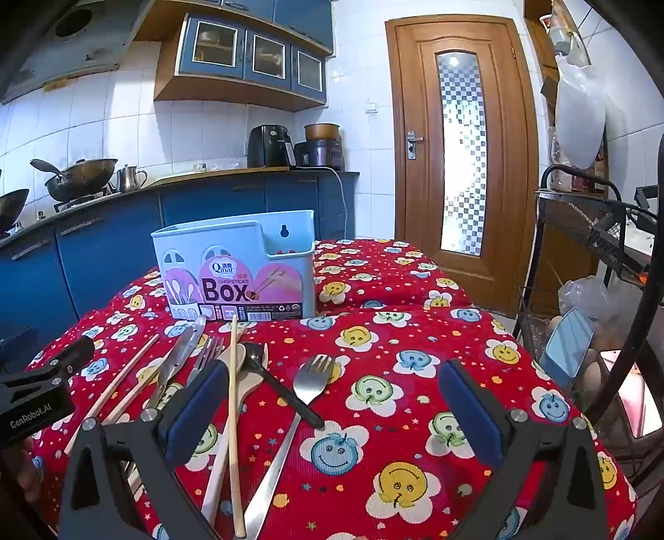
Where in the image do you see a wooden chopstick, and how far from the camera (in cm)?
(233, 407), 14.5 cm

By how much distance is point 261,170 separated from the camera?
926 mm

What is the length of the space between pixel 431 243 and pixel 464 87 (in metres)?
1.010

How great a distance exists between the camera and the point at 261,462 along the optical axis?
0.116 metres

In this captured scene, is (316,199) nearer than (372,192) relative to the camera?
Yes

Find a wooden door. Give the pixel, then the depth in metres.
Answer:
(461, 141), 1.128 metres

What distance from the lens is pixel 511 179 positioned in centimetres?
104.0

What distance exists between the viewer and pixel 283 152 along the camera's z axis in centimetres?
121.0

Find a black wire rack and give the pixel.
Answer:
[616, 248]

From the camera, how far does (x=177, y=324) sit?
0.257m

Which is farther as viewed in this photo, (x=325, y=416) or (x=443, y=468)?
(x=325, y=416)

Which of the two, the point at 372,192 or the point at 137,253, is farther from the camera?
the point at 372,192

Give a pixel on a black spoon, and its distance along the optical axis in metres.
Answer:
(282, 391), 0.165 metres

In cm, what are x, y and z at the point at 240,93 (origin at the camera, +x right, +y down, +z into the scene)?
(-51.6, -109.4, 105.2)

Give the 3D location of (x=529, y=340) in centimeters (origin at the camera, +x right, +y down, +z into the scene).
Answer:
(29.0, 7.6, 28.8)

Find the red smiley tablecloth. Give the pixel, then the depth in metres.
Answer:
(394,374), 0.179 metres

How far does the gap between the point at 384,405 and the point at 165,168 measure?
140.5 centimetres

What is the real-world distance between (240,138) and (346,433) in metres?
1.660

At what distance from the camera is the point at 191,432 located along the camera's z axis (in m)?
0.066

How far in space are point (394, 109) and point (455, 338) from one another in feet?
5.089

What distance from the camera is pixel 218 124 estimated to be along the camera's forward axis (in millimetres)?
1156

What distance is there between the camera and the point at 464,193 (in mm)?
1242

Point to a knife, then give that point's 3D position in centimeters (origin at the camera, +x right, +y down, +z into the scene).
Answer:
(179, 357), at (-14.2, 6.4, 19.8)
